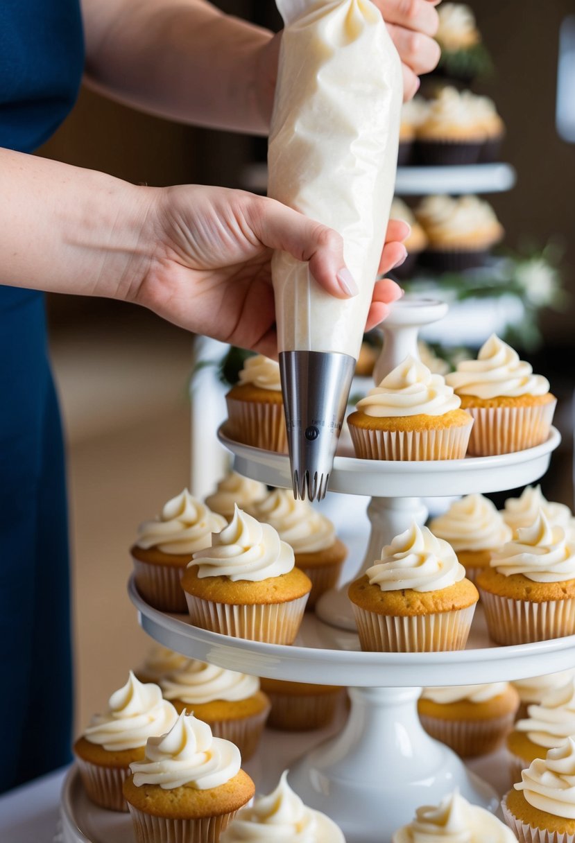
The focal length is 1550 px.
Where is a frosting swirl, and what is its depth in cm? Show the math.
Position in the image: (187, 758)
Endpoints: (130, 765), (238, 752)
Size in pixels = √((238 − 130)² + (765 − 752)²) = 109 px
Physical size ≈ 5.7 cm
Depth = focal length × physical size / size in pixels = 1550 × 5.7 / 109 = 81.1 cm
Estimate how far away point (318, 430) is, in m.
0.78
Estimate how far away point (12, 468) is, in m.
1.04
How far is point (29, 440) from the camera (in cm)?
106.0
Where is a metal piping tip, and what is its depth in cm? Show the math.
Position in the image: (315, 414)
Endpoints: (309, 498), (318, 351)
Size in pixels = √((318 − 309)² + (498 − 351)²) = 147 px
Physical size ≈ 7.4 cm
Depth = focal length × physical size / size in pixels = 1550 × 7.4 / 147 = 78.0 cm
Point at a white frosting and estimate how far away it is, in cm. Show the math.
Position in the image: (496, 374)
Endpoints: (447, 375), (546, 378)
Size in pixels = √((546 − 447)² + (378 − 375)²) = 99 px
Physical size ≈ 6.0 cm
Depth = focal length × physical size / size in pixels = 1550 × 6.0 / 99 = 93.9 cm
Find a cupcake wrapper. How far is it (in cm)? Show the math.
Position in the image: (413, 631)
Endpoints: (357, 632), (469, 629)
Size in pixels = √((469 − 357)² + (632 − 629)²) = 112 px
Physical size ≈ 6.0 cm
Depth = focal length × physical size / size in pixels = 1550 × 6.0 / 112 = 83.0 cm
